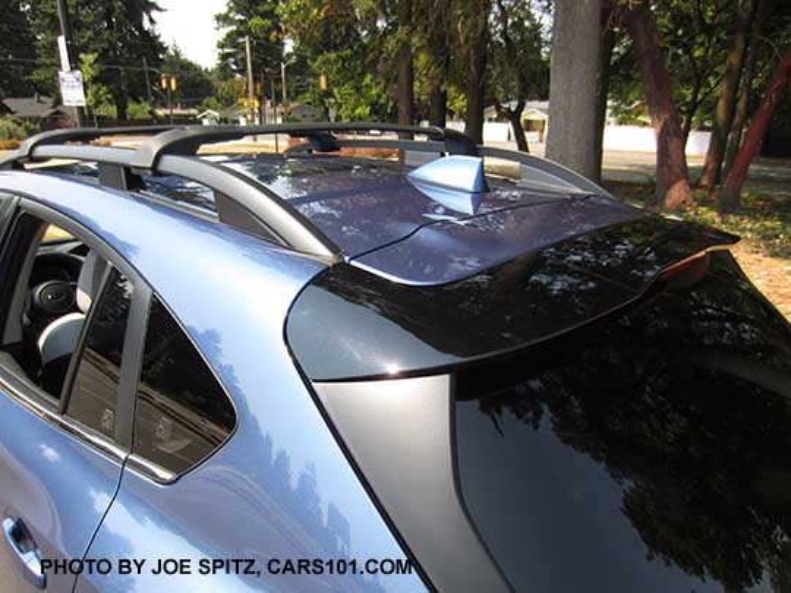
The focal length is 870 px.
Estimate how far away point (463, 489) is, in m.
1.527
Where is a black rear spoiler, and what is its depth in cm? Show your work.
Pixel: (485, 300)
Opposite edges: (292, 349), (736, 239)
Size in pixels = √((736 − 292)² + (349 − 239)²) = 457 px
Actual size ≈ 91.4 cm
Depth = focal length × actual size ÷ size in pixels = 870 × 91.4 ÷ 457 = 174.0 cm
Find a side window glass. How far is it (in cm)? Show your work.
Pixel: (177, 398)
Opposite edges: (156, 297), (188, 469)
Size in pixels = √((188 − 156)² + (469 − 297)²) = 175 px
Actual size ≈ 37.1 cm
Depth = focal length × actual size ÷ size in pixels = 870 × 37.1 ÷ 175 = 184.4 cm
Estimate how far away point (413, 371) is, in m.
1.579
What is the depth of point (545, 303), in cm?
177.0
